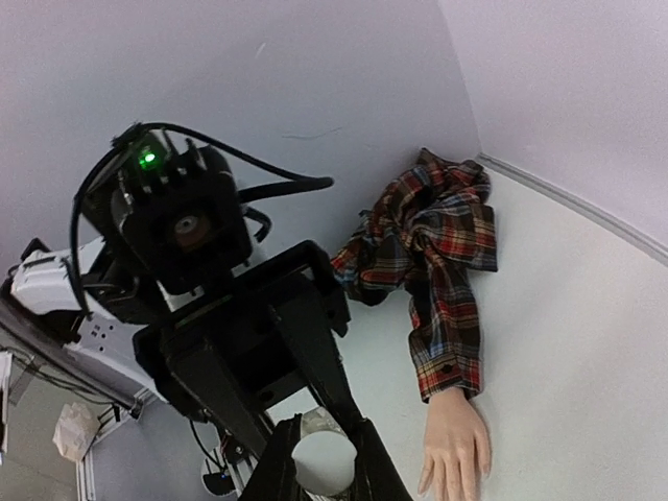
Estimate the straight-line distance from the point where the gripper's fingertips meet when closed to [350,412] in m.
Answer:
0.026

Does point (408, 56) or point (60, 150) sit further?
point (408, 56)

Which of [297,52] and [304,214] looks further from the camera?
[304,214]

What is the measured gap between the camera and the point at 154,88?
46.5 cm

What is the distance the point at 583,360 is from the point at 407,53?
24.30 inches

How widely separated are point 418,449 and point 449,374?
0.120m

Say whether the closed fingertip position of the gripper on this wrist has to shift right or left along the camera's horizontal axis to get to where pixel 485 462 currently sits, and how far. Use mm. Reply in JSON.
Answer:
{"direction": "right", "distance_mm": 206}

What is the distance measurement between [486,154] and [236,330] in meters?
0.840

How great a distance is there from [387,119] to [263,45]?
0.285m

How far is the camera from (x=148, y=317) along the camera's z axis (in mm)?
229

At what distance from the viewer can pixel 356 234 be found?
0.713 m

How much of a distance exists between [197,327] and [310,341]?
48 mm

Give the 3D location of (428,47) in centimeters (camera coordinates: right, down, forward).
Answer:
(20.5, -41.0, 62.6)

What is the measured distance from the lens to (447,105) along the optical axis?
0.713 meters

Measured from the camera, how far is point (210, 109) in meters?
0.520

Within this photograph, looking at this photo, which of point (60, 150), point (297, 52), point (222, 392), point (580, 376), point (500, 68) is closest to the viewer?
point (222, 392)

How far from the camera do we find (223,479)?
52.8 centimetres

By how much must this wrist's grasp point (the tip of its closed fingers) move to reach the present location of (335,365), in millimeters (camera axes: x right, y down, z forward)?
(1, -8, 35)

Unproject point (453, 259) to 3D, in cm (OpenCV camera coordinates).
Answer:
(21.5, 1.4, 58.5)

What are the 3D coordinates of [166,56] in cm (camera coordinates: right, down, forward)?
(-24.0, -29.1, 44.9)

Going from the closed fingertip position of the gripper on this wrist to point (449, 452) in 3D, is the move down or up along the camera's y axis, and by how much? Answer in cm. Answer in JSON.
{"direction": "down", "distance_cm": 21.0}

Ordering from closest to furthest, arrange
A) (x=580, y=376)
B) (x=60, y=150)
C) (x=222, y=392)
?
(x=222, y=392), (x=580, y=376), (x=60, y=150)

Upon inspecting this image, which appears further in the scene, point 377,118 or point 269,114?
point 377,118

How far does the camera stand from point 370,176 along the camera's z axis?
0.716 meters

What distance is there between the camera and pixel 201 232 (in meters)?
0.103

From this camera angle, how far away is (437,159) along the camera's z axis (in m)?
0.726

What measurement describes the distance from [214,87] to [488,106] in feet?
1.853
